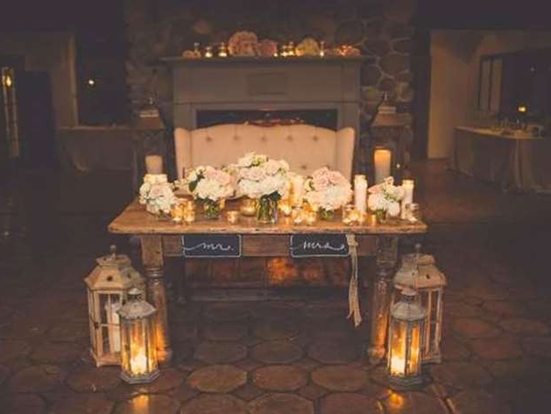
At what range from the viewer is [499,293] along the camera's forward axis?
203 inches

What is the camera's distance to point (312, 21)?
7747mm

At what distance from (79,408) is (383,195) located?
196 centimetres

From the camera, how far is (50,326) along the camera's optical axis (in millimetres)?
4473

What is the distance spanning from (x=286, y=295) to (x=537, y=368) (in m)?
1.85

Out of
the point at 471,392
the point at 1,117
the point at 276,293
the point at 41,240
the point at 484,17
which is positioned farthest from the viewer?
the point at 1,117

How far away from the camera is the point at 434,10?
9610 mm

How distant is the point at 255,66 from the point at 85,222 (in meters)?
2.70

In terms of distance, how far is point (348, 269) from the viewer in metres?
5.48

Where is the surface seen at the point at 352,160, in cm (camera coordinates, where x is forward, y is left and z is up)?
(609, -71, 43)

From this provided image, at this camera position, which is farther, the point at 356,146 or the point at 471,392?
the point at 356,146

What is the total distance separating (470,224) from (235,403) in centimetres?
493

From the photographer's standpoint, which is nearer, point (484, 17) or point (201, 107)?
point (201, 107)

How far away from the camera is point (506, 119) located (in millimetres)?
10922

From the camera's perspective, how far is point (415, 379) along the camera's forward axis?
3586mm

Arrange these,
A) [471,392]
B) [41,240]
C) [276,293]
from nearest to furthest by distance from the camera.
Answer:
[471,392]
[276,293]
[41,240]

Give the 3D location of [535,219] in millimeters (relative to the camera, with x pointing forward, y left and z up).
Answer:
(7773, -3065, -150)

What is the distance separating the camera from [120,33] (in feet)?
39.3

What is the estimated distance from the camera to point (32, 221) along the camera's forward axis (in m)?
7.80

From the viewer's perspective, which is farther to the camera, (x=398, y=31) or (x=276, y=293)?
(x=398, y=31)

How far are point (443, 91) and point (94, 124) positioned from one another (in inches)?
289

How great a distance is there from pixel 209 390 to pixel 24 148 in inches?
413

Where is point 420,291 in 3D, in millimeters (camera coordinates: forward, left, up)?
(3700, -812, -475)
